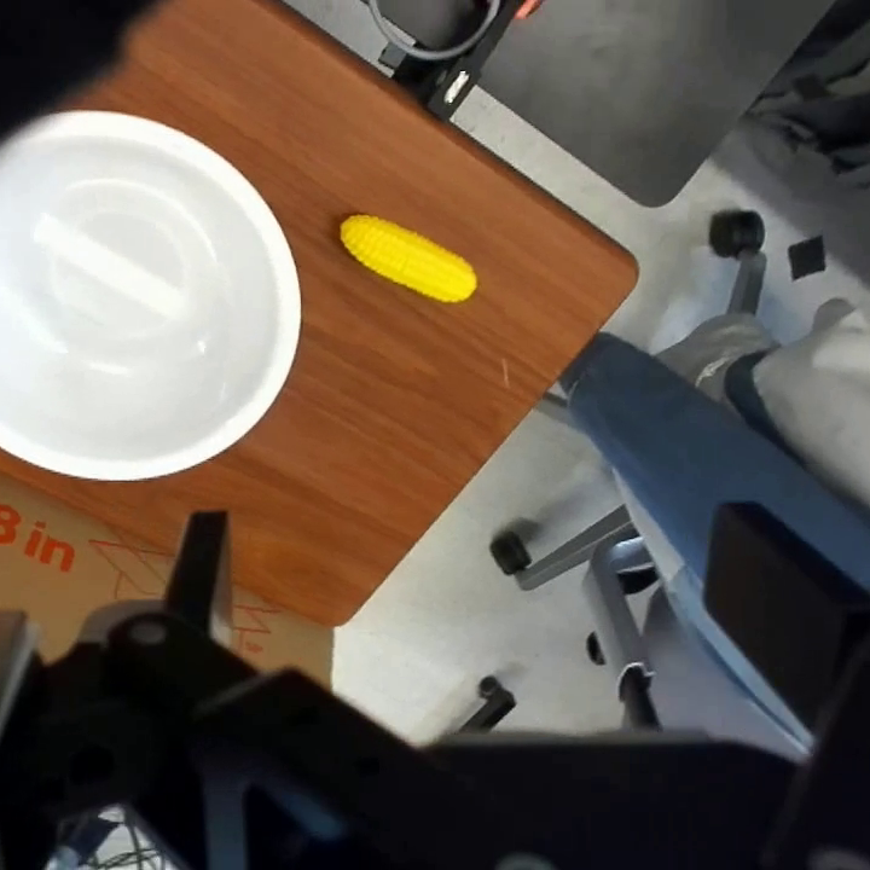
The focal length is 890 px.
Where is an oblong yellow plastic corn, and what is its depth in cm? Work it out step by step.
Pixel: (402, 257)
Edge pixels: (341, 225), (473, 291)
Size in the image = √((473 - 341)² + (291 - 225)²) = 148 px
True size ≈ 8.9 cm
Distance from the camera = focal length × true size / size in the image = 890 × 8.9 / 148 = 53.5 cm
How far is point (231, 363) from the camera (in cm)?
54.7
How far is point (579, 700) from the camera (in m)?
1.856
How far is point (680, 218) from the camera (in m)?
1.366
